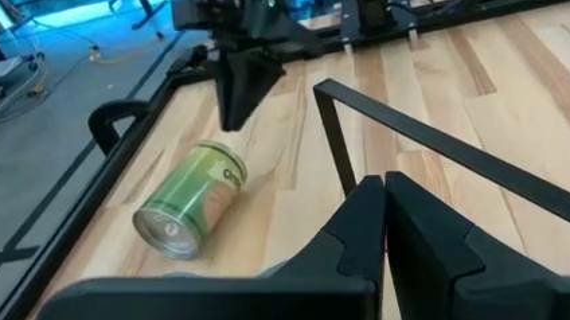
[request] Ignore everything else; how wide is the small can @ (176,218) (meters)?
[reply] 0.063
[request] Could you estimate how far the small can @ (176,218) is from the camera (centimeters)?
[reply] 38.7
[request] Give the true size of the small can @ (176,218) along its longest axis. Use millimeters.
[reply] 117
